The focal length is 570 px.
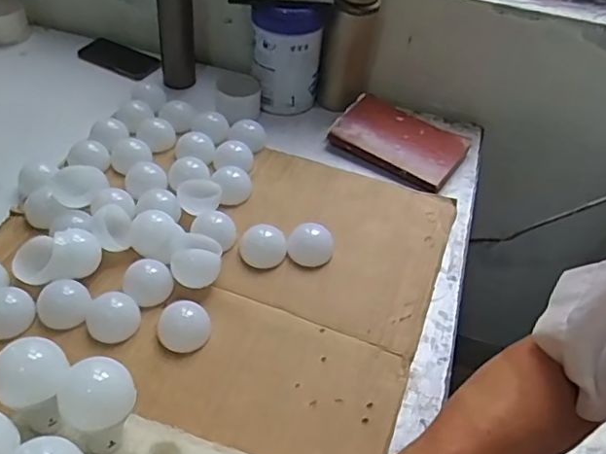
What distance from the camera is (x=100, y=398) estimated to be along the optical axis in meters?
0.481

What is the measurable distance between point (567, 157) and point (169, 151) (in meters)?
0.743

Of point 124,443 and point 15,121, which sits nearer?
point 124,443

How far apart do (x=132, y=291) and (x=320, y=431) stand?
0.960ft

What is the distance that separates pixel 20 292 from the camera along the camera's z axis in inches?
27.44

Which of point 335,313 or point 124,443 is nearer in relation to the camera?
point 124,443

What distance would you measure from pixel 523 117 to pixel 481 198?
0.196 metres

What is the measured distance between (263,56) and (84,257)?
47.5cm

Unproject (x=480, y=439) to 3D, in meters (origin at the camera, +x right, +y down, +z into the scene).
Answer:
(0.117, 0.142, 0.386)

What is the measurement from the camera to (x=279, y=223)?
872 mm

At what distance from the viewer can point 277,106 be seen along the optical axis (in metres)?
1.050

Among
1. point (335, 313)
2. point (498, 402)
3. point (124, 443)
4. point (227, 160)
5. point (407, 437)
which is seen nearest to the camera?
point (498, 402)

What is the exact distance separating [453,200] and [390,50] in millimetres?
303

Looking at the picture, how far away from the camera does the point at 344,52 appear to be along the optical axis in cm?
102.3

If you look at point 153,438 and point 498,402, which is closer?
point 498,402

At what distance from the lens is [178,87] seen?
3.642ft

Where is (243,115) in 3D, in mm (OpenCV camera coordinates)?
(-107, -197, 1014)

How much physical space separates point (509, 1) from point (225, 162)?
1.745ft

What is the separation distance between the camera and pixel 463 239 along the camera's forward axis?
0.892 meters

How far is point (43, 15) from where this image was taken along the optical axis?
1.252 m

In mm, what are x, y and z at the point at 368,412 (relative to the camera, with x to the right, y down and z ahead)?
(73, 214, 658)

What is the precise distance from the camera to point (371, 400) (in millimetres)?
669

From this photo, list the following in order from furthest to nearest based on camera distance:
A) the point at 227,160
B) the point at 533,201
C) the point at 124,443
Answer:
the point at 533,201
the point at 227,160
the point at 124,443
